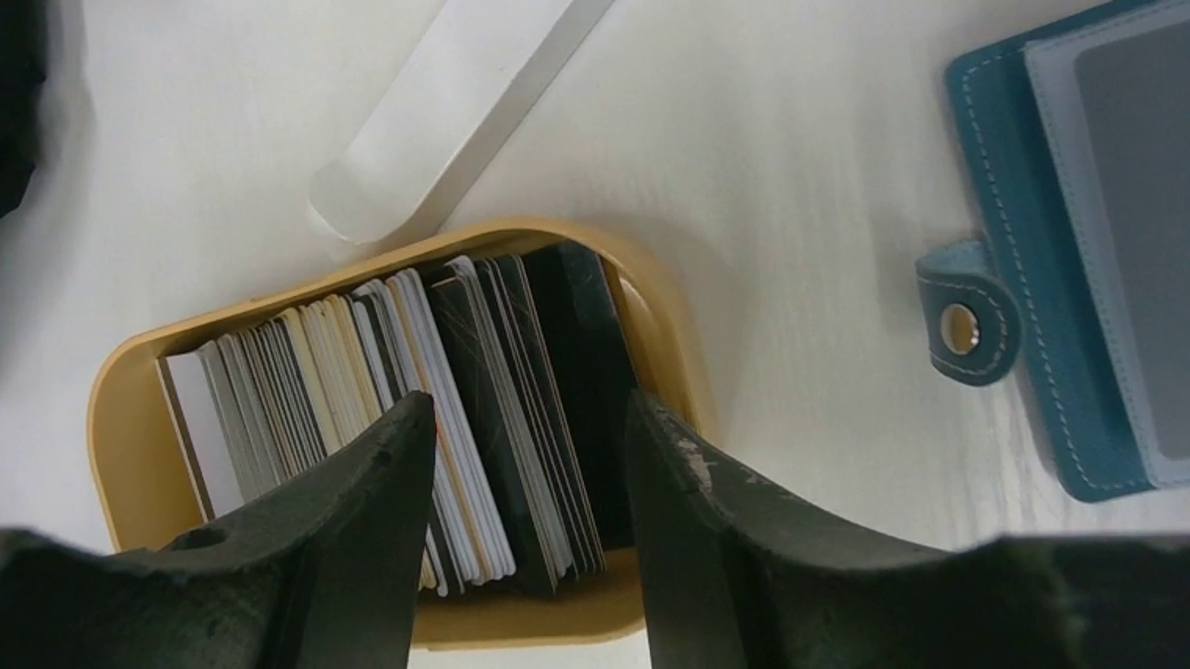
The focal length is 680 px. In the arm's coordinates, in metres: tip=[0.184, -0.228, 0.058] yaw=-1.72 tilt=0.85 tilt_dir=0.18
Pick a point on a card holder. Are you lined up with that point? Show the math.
Card holder: at (1031, 262)
Going straight down, the gripper lands at: (556, 391)
Error right in the image ≈ 0.103 m
Error up in the image ≈ 0.032 m
Image right, in the arm's axes = (cos(yaw), sin(yaw)) = (cos(-1.72), sin(-1.72)) = (-0.149, -0.989)
Image up, in the arm's axes = (-sin(yaw), cos(yaw)) = (0.989, -0.149)
Move = error right × image right + error up × image up = 0.103 × (-0.149, -0.989) + 0.032 × (0.989, -0.149) = (0.016, -0.107) m
Target = tip + move = (0.184, -0.228) + (0.016, -0.107) = (0.200, -0.335) m
Distance to move = √(0.016² + (-0.107)²) = 0.108 m
Lined up (within 0.02 m)? 0.108 ≥ 0.02, so no
